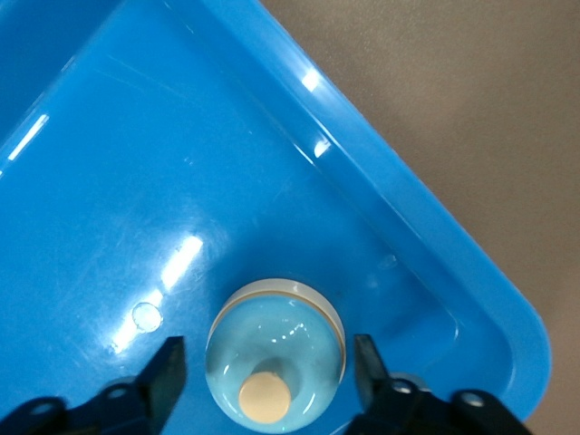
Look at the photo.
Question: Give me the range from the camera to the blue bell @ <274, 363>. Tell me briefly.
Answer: It's about 0.138 m away.

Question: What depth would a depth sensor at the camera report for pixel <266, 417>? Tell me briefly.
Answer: Maybe 0.136 m.

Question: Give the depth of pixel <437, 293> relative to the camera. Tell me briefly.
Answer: Close to 0.160 m.

